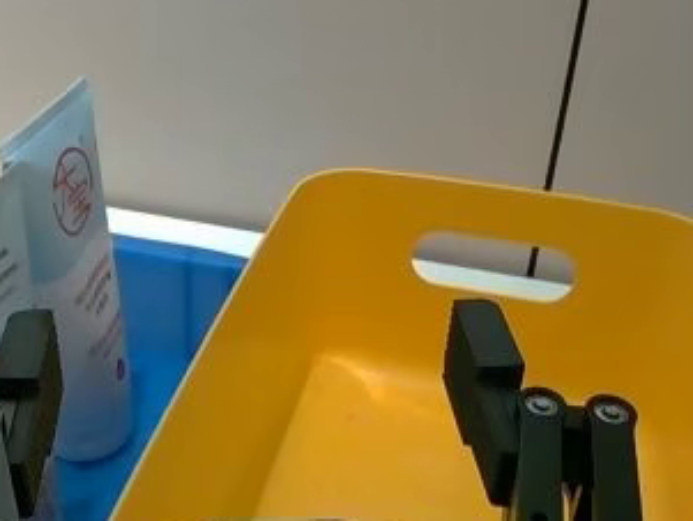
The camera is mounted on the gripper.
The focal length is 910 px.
Is the distance from the camera to pixel (252, 178) smaller than the distance from the camera to pixel (643, 21)?
Options: Yes | No
No
Is the distance from the camera to pixel (134, 167) smaller than the distance from the camera to pixel (590, 125)?
Options: No | Yes
No
How far away from the viewer does pixel (572, 100) sit?
Options: 53.0 cm | 84.4 cm
53.0 cm
how far apart pixel (523, 275) and pixel (429, 121)
Options: 7.2 cm | 11.9 cm
11.9 cm
Need depth of pixel (429, 121) from the camera.
Options: 27.3 cm | 13.4 cm | 55.6 cm | 113.1 cm
55.6 cm
Where along the depth axis is pixel (523, 275), counting from the camera?
Options: 59.7 cm | 88.7 cm | 27.1 cm | 40.2 cm
59.7 cm
Measure how far pixel (572, 100) and pixel (590, 125) are from each other.
1.9 cm
